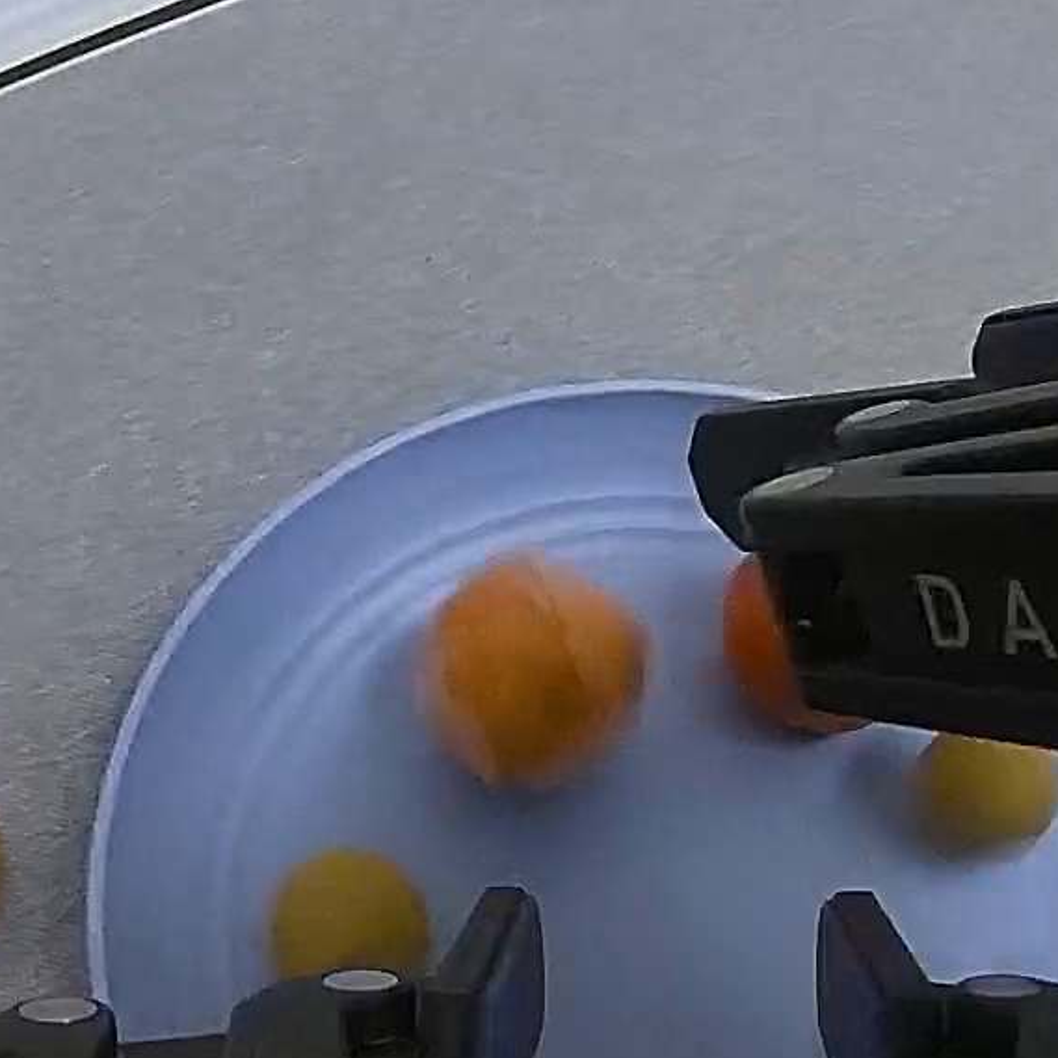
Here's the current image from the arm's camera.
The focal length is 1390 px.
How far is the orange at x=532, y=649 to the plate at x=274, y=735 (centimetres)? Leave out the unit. 4.8
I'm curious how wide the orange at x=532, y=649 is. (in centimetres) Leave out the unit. 3.7
